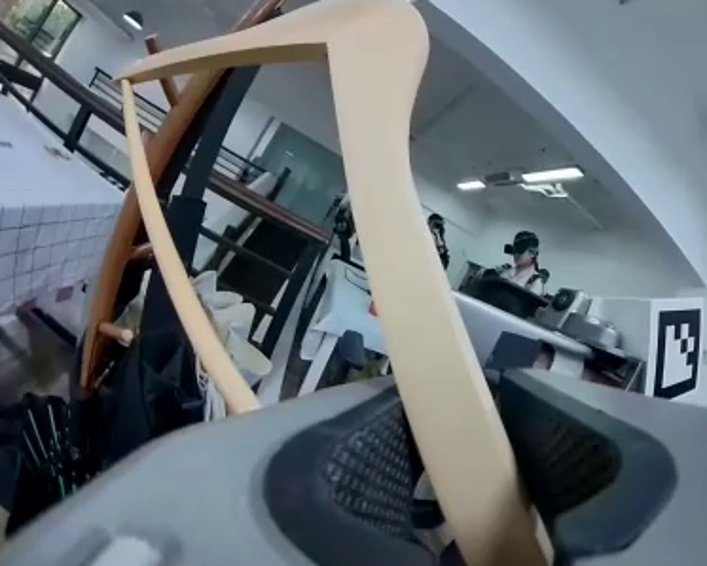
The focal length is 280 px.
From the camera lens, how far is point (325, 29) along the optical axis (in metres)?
0.12

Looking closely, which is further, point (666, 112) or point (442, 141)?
point (442, 141)

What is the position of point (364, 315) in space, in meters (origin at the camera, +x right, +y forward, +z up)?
(0.046, 1.274, -0.139)

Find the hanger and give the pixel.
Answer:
(389, 190)

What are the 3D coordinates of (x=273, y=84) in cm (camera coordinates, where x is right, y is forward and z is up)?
(-178.9, 497.4, 369.8)

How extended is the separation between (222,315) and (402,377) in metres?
0.52

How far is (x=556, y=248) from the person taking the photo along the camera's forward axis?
3846mm

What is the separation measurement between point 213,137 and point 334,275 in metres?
1.41

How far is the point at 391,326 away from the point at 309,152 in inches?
253.42

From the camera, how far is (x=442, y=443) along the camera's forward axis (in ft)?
0.28

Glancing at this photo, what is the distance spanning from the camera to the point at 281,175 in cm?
592.8

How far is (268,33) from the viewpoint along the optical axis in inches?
5.32

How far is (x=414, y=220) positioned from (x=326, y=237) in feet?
3.81

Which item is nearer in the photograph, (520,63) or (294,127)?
(520,63)

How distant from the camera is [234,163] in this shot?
589.2cm

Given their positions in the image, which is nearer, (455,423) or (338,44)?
(455,423)

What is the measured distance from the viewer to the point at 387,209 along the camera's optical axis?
0.10m

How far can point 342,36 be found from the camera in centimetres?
11.5
